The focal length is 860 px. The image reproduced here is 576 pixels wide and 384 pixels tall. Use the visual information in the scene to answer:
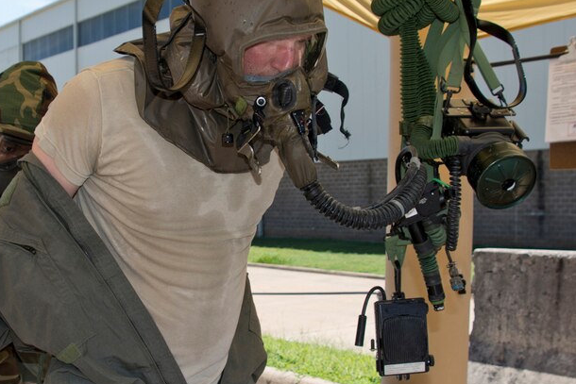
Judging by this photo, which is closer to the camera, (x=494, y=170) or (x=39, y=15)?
(x=494, y=170)

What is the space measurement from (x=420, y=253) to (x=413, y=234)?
0.06 metres

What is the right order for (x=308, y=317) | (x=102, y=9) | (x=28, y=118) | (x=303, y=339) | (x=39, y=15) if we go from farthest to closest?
(x=39, y=15), (x=102, y=9), (x=308, y=317), (x=303, y=339), (x=28, y=118)

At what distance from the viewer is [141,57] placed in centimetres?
203

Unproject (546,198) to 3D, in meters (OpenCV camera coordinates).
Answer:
(5.47, 0.15, 18.37)

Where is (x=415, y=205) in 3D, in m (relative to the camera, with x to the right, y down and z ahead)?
(0.29, 0.03, 1.98)

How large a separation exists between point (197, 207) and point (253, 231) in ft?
0.66

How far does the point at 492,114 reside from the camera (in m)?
2.11

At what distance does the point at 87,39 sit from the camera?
33.0 m

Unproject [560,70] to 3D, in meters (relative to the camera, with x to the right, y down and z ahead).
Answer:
(1.20, -0.53, 3.85)

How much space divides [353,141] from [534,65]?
571 centimetres

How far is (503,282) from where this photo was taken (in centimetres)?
513

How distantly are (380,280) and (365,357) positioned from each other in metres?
5.45

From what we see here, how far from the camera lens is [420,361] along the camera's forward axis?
234 centimetres

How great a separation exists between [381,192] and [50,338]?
2065 cm

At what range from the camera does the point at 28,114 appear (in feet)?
8.84

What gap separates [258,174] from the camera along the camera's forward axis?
205cm

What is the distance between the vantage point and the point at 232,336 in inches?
87.3

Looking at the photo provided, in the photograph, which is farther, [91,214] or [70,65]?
[70,65]

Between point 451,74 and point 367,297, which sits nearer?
point 451,74

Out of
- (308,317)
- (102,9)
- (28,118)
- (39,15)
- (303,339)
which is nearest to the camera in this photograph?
(28,118)

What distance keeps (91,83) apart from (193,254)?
0.47 m

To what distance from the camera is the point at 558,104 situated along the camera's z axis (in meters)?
3.72
